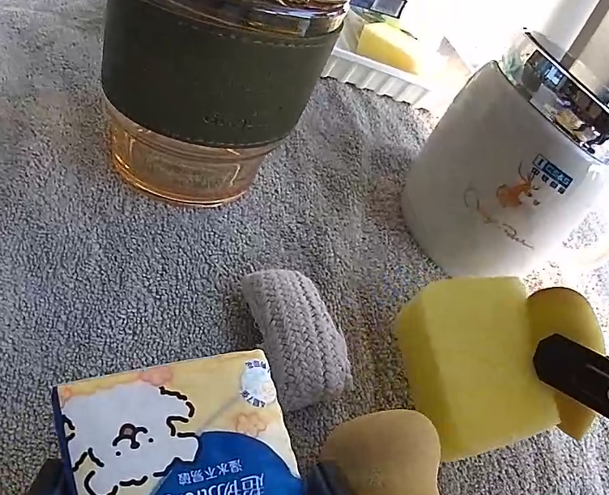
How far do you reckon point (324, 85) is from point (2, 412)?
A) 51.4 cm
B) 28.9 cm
B
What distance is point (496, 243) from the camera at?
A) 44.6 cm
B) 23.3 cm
B
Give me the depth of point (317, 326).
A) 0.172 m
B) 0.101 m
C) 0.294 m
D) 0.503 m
A
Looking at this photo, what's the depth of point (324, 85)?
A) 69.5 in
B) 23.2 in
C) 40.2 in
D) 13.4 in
D
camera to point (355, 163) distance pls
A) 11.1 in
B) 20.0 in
A
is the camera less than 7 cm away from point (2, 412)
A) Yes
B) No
B
